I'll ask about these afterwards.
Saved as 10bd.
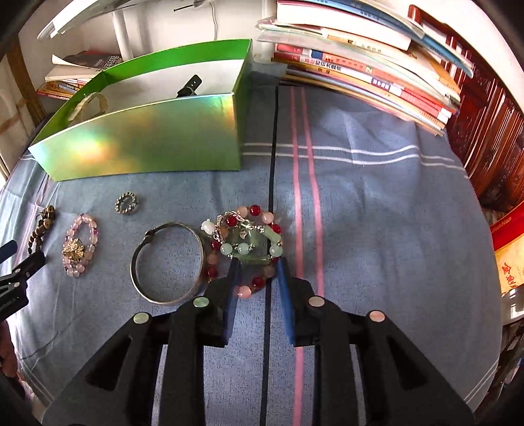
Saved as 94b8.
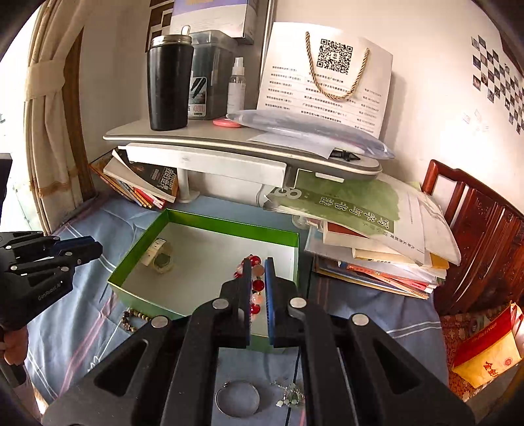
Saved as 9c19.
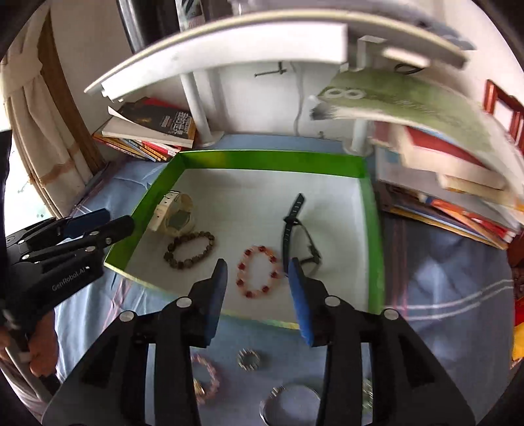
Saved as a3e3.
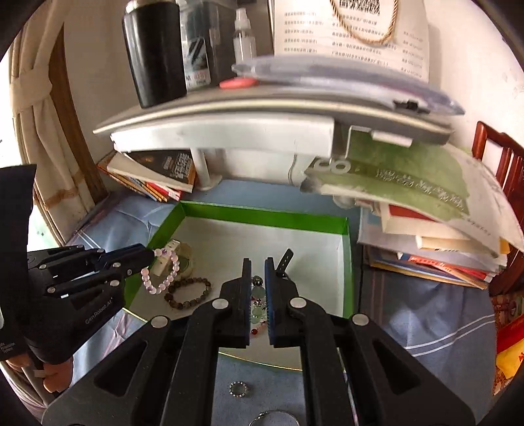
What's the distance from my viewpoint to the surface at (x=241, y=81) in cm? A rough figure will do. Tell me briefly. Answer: It's roughly 19 cm from the lens.
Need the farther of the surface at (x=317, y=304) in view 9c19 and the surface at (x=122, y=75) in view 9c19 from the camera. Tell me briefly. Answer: The surface at (x=122, y=75) in view 9c19, I'd say.
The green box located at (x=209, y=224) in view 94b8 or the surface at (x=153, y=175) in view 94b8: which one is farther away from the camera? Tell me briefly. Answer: The surface at (x=153, y=175) in view 94b8 sits farther back.
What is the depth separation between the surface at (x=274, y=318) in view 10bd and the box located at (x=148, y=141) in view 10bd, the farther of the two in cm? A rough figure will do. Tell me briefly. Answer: Around 2 cm, I think.
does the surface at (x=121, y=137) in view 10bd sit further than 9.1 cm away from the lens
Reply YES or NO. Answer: YES
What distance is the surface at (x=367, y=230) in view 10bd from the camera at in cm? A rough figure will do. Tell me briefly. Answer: That's 14 cm.
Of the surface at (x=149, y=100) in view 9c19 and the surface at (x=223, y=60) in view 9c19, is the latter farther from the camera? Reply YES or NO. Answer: NO
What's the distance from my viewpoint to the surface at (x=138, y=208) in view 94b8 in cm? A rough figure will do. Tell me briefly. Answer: Roughly 49 cm.
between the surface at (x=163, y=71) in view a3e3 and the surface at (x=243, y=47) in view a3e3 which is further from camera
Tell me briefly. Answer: Farther: the surface at (x=243, y=47) in view a3e3
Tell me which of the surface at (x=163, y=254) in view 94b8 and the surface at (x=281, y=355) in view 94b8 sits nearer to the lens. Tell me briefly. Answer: Closer: the surface at (x=281, y=355) in view 94b8
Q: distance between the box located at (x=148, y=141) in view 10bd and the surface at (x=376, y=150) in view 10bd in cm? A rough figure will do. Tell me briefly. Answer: approx 22 cm
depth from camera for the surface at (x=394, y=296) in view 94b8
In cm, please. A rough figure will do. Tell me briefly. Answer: About 32 cm from the camera.
